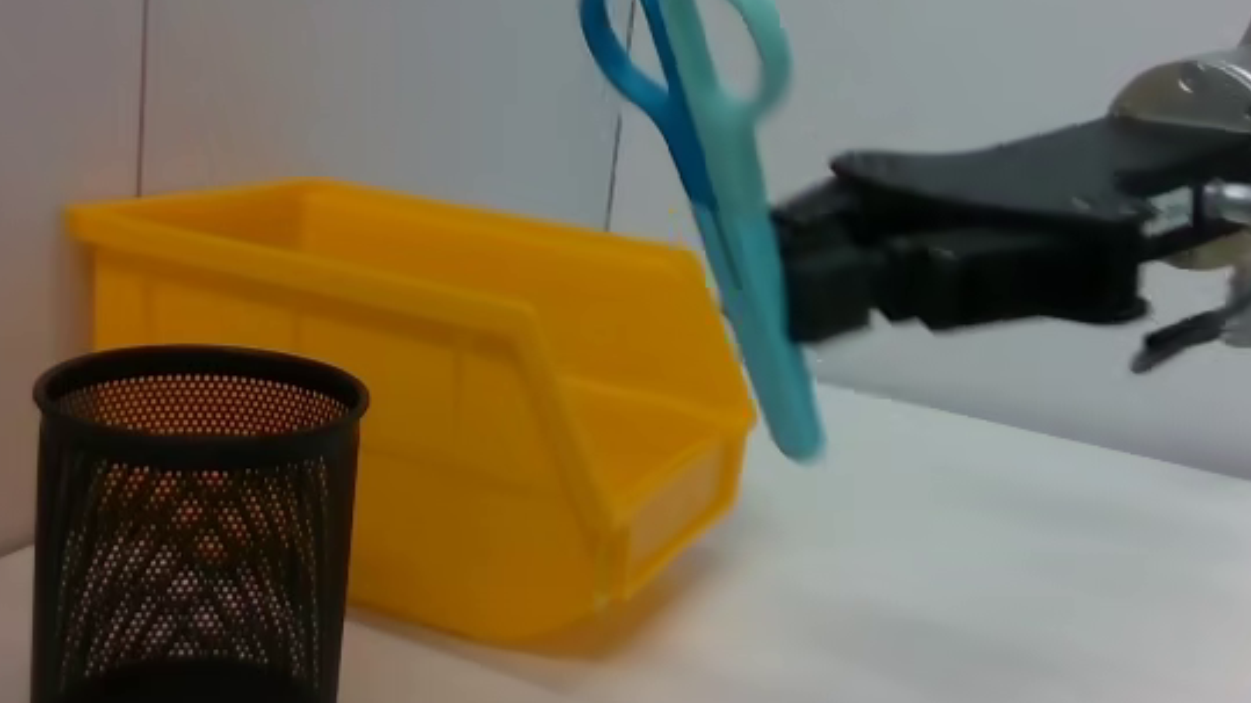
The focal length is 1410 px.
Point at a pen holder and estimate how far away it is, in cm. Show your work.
Position in the image: (196, 467)
Edges: (35, 589), (344, 593)
Size in pixels = √((344 - 35)² + (593 - 589)²) = 309 px
Actual size ≈ 7.4 cm
Distance = focal length × actual size / size in pixels = 1410 × 7.4 / 309 = 33.8 cm
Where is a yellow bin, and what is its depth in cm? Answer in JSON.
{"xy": [555, 428], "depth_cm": 42.2}
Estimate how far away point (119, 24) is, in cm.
50.5
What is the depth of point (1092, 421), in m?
0.81
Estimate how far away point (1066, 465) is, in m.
0.74
